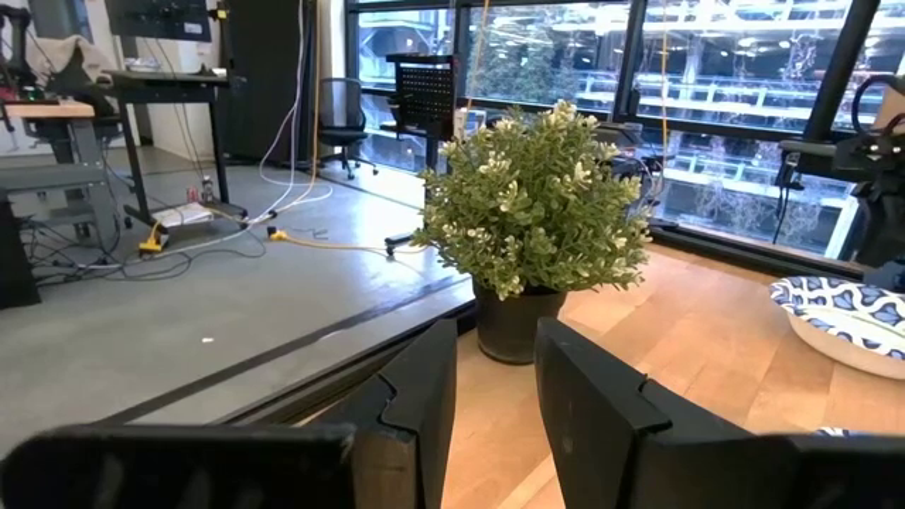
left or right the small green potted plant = Right.
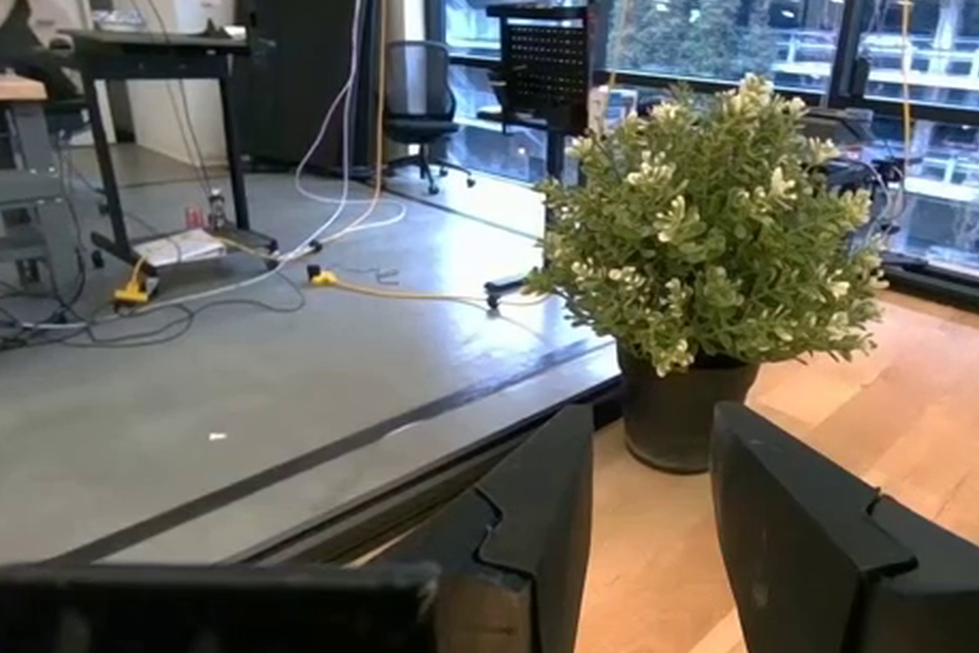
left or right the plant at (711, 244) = Right.
